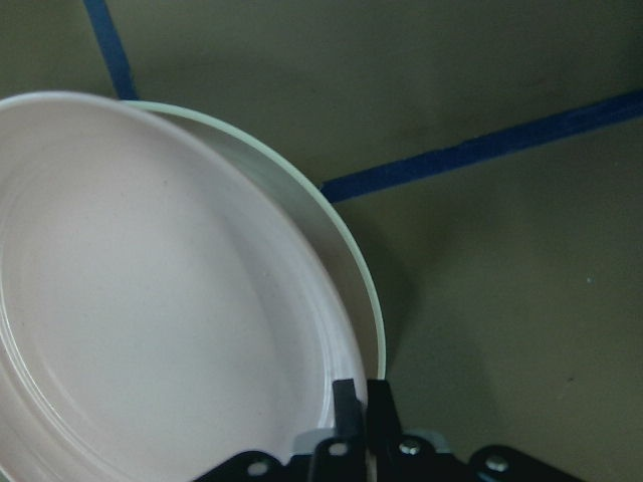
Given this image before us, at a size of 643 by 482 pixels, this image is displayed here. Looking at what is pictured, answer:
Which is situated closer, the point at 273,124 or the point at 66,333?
the point at 273,124

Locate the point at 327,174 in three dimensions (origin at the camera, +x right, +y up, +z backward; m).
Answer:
(0.001, 0.029, -0.199)

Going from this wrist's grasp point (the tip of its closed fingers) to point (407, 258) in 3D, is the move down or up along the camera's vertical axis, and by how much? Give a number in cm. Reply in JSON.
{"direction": "up", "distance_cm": 5.1}

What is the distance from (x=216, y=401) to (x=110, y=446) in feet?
0.21

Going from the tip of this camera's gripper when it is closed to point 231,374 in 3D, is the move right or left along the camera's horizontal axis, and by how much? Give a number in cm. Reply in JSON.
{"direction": "left", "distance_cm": 5.5}

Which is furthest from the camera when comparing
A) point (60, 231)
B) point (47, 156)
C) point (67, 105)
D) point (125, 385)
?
point (125, 385)

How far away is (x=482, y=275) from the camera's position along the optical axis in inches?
7.89

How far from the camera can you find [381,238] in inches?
7.97

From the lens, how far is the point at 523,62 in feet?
0.58

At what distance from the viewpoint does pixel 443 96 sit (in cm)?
18.5

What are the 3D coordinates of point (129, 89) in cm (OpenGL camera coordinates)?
(-8.5, 6.7, -20.3)

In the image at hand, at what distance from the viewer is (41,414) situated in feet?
0.75

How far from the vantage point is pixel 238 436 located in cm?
21.9

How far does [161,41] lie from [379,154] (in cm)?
10.3

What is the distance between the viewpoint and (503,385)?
0.21 metres

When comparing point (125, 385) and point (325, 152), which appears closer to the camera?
point (325, 152)

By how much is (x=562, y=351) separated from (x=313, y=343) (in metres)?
0.11

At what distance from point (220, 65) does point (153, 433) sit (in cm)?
17.5

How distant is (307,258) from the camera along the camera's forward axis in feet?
0.58

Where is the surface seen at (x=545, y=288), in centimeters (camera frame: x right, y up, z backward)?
(9.4, -2.0, -19.8)

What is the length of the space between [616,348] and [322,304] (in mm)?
130

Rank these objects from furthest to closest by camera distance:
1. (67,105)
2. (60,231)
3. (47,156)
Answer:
(60,231)
(47,156)
(67,105)

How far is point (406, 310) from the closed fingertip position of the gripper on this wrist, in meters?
0.06

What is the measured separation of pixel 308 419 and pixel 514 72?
6.53 inches

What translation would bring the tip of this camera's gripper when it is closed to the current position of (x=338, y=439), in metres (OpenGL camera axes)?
(-0.009, 0.008, 0.044)

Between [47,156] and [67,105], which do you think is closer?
[67,105]

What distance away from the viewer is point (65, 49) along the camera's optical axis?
202 mm
